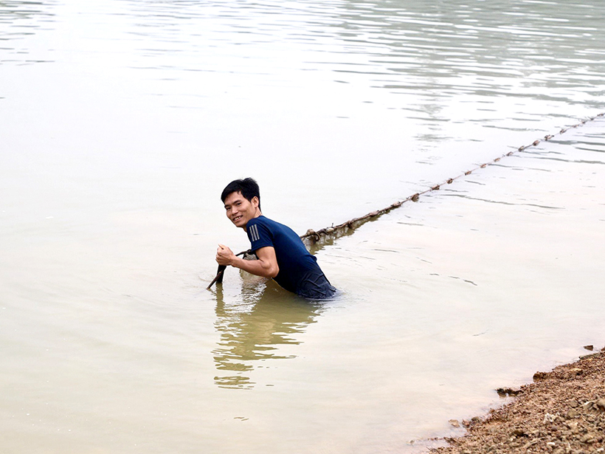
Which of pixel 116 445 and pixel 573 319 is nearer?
pixel 116 445

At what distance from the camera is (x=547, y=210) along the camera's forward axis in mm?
8624

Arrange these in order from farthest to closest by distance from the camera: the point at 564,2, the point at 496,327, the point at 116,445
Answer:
1. the point at 564,2
2. the point at 496,327
3. the point at 116,445

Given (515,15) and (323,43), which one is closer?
(323,43)

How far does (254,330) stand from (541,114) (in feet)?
30.9

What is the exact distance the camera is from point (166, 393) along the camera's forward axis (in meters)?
4.65

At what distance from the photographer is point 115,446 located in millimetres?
4081

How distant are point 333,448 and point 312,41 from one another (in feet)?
62.7

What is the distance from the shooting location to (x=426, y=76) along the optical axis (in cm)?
1707

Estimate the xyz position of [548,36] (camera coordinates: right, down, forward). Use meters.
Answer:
(7.23, -5.60, 25.03)

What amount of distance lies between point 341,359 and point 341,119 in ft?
26.0

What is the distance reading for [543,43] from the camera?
23.3 m

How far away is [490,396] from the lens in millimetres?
4739

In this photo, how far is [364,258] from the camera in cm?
711

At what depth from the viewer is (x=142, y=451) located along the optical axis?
4048mm

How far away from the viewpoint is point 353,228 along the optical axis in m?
7.89

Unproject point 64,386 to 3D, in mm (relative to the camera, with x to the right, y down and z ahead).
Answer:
(-1317, 882, 4672)

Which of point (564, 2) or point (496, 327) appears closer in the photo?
point (496, 327)

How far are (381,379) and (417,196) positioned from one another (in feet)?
13.9

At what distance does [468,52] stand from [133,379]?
17856 millimetres

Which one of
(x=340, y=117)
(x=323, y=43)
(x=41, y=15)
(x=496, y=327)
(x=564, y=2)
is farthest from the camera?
(x=564, y=2)

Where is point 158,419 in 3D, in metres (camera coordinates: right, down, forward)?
(-0.74, 0.99, 4.36)

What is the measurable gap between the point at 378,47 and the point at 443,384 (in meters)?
17.5
